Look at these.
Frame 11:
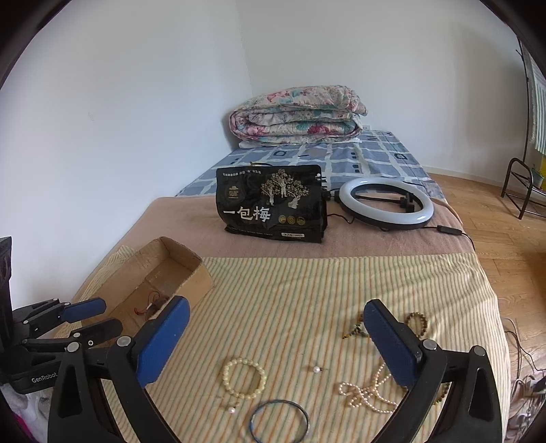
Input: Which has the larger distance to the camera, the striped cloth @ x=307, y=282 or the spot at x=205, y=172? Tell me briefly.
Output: Looks like the spot at x=205, y=172.
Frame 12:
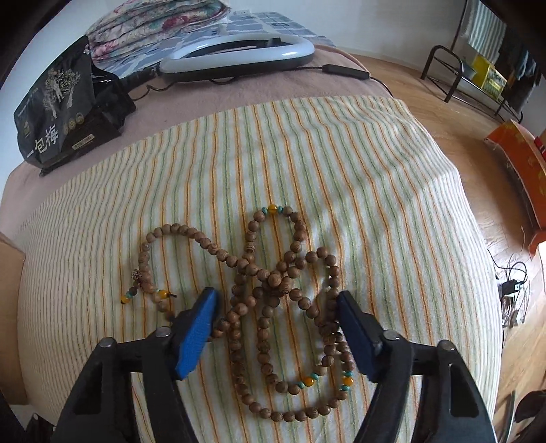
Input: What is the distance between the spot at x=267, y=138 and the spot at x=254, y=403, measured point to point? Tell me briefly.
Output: roughly 0.182 meters
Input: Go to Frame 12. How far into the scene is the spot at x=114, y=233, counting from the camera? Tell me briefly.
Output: About 0.127 meters.
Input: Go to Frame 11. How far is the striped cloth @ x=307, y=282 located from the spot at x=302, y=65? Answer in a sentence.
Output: The distance is about 1.514 meters.
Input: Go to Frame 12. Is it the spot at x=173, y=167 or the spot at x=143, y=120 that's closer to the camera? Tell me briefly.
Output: The spot at x=173, y=167, it seems.
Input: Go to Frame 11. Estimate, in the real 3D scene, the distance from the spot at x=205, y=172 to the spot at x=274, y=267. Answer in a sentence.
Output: The distance is about 0.774 meters.
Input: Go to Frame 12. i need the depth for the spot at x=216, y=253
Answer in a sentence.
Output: It's roughly 0.113 meters from the lens.
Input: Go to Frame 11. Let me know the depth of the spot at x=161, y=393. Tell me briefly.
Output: Estimated at 0.208 meters.
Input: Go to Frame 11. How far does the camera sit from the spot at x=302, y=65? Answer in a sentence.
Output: The camera is 1.116 meters from the spot at x=302, y=65.
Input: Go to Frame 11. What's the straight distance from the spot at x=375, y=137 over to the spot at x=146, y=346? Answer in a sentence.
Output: My estimate is 1.364 meters.
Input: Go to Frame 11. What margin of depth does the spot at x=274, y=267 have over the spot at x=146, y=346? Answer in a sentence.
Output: The gap is 0.314 meters.
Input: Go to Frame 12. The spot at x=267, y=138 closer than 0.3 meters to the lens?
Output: yes
